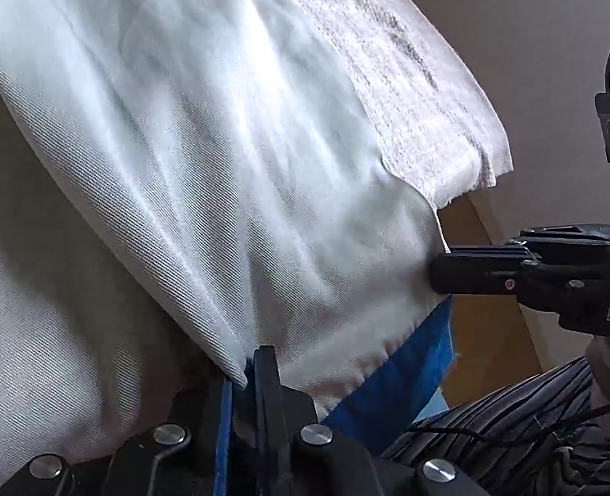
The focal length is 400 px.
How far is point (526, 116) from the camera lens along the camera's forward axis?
0.952 m

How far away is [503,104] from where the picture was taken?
3.204 ft

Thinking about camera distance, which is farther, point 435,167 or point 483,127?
point 483,127

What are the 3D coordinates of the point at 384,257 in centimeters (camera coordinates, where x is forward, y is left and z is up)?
(17.9, -3.6, -0.4)

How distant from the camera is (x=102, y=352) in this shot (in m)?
0.105

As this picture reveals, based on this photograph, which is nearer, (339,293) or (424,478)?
(424,478)

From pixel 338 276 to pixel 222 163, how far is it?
65mm

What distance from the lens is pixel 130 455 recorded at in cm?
6.7

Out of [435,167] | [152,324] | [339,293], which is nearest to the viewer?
[152,324]

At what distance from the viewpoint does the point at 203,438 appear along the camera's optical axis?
0.080 m

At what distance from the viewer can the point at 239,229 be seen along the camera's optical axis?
0.451ft

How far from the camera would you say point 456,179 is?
320 mm

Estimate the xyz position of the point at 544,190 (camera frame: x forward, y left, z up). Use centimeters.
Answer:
(100.5, -70.6, 16.7)

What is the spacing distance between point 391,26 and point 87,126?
36.1 cm

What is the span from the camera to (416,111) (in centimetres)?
31.1

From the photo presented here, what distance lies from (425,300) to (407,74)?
0.239 meters

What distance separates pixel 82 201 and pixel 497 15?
1160mm

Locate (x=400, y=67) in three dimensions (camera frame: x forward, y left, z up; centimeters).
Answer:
(33.0, -9.1, 16.2)

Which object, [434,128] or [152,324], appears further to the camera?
[434,128]

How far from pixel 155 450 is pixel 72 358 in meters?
0.047

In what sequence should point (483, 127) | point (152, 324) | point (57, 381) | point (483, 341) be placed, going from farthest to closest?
point (483, 341), point (483, 127), point (152, 324), point (57, 381)

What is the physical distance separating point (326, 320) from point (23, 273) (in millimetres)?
110

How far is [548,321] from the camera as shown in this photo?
1.155 meters
